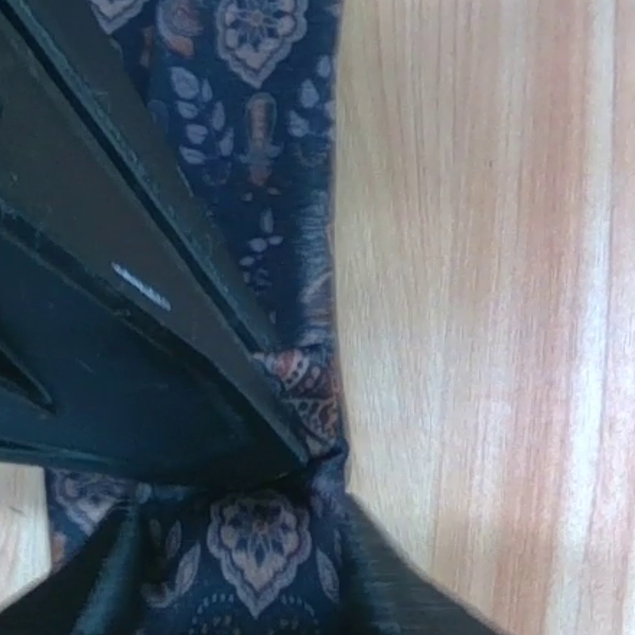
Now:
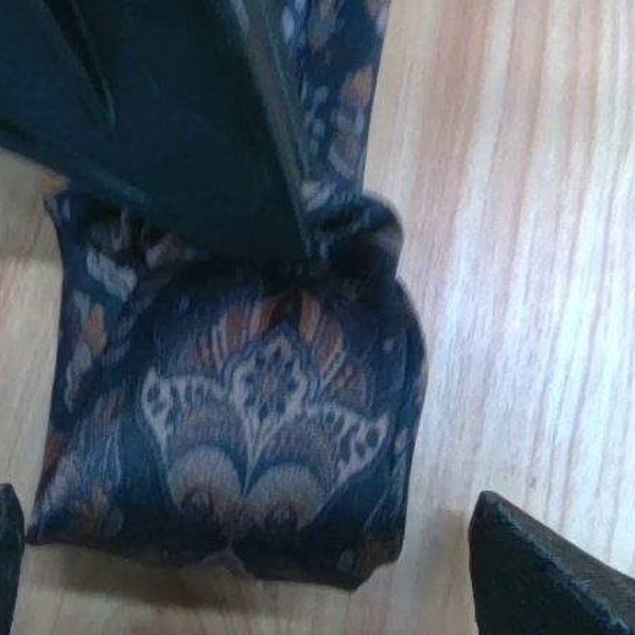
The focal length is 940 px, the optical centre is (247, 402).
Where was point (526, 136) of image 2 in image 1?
[626, 509]
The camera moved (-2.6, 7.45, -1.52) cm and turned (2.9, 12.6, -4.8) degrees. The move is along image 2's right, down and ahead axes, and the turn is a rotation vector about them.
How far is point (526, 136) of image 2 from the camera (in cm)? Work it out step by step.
In image 1: (626, 509)
Lens distortion: small
Without the rotation = (626, 509) rotated by (-2.9, -12.6, 4.8) degrees = (393, 571)
Shift in y = 571 - 136 = 435 px
Pixels from centre = 571 - 402 = 169 px
Depth = (focal length × move down - pixels from centre × move ahead) / shift = (940 × 7.45 - 169 × (-1.52)) / 435 = (7003 - (-256.88)) / 435 = 7259.88 / 435 = 16.7 cm
